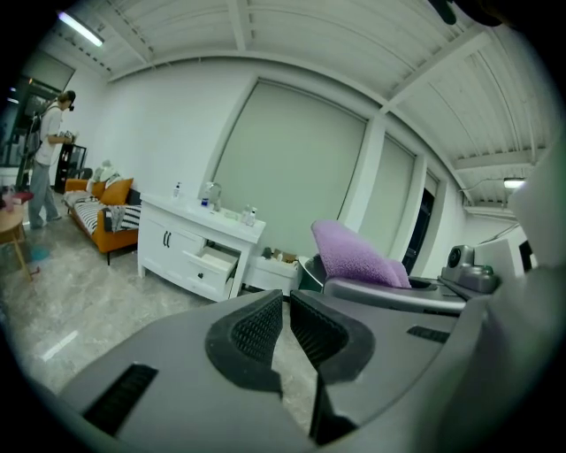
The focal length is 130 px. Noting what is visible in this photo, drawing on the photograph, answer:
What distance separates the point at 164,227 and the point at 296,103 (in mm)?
1916

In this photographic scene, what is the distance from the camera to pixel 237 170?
1.39 m

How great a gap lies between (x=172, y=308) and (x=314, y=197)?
5.690 ft

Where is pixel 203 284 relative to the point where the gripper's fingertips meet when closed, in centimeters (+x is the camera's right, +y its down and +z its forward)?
(-49.1, 30.5, 57.7)

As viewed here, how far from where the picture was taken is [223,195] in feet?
4.63

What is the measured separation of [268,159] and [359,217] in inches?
47.58

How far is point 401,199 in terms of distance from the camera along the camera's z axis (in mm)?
1588

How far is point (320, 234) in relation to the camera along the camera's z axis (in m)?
0.13

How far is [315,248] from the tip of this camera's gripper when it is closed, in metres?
1.55

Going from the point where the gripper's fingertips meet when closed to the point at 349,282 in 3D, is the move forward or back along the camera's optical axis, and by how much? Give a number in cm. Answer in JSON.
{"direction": "back", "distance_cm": 2.7}

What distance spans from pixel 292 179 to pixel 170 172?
1381 mm

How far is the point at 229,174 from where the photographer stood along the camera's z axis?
54.59 inches

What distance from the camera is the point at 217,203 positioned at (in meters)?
1.16

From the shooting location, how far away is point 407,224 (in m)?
1.52

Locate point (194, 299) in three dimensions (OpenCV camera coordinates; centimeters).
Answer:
(-81.3, 67.4, 97.0)

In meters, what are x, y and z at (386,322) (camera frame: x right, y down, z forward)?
(0.046, 0.045, 0.044)

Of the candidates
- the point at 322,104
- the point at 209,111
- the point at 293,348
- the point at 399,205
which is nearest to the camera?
the point at 293,348

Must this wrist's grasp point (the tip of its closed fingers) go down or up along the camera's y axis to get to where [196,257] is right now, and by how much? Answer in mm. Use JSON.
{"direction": "down", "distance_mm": 131}

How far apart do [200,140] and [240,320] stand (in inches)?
66.41

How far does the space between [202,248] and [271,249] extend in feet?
2.57

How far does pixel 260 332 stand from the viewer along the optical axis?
0.07m

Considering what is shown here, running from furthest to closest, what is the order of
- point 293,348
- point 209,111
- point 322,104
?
point 322,104
point 209,111
point 293,348

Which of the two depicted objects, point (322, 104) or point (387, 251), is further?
point (387, 251)

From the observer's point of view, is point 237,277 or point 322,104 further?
point 322,104

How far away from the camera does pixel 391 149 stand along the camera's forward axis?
147.7cm

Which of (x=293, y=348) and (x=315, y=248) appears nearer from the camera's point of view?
(x=293, y=348)

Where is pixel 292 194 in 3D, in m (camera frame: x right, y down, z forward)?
(0.082, -0.339, 1.474)
